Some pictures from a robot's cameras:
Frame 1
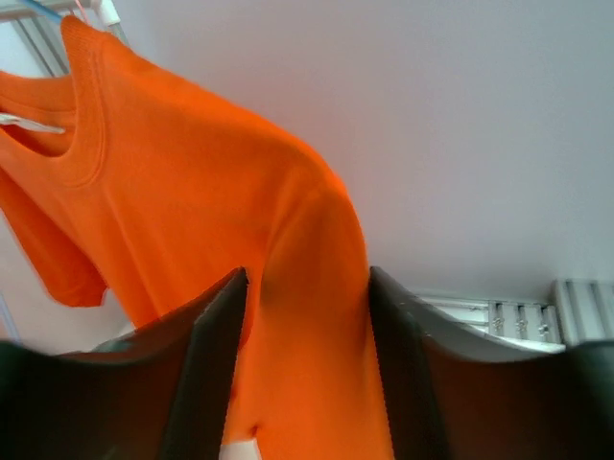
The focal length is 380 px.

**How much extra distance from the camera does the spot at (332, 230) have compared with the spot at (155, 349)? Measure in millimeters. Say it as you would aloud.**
fifty-seven millimetres

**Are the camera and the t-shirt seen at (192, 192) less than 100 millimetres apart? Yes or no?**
no

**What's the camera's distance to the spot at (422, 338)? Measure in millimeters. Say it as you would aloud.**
eighty millimetres

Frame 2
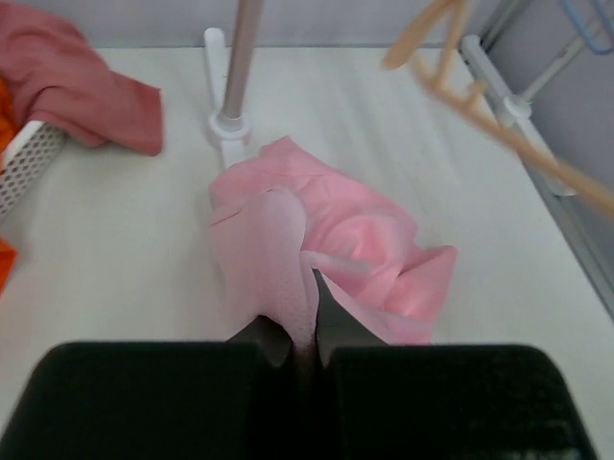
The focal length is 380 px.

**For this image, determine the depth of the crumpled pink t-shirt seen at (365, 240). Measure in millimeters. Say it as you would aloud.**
four hundred nineteen millimetres

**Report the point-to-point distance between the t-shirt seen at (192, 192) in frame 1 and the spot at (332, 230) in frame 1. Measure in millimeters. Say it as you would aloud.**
seventy-five millimetres

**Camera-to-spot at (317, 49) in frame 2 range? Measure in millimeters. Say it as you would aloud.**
six hundred forty-one millimetres

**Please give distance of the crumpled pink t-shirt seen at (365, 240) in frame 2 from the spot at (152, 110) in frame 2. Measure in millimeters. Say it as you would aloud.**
three hundred twenty-eight millimetres

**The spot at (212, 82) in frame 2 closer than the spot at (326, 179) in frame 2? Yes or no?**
no

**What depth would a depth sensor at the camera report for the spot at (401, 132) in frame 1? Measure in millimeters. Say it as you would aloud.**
four hundred ninety-two millimetres

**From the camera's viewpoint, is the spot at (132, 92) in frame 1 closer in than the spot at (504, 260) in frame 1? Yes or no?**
yes

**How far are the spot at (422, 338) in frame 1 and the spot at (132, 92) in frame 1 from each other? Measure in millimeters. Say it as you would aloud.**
one hundred fifty-four millimetres

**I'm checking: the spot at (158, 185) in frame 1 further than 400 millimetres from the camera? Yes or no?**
no

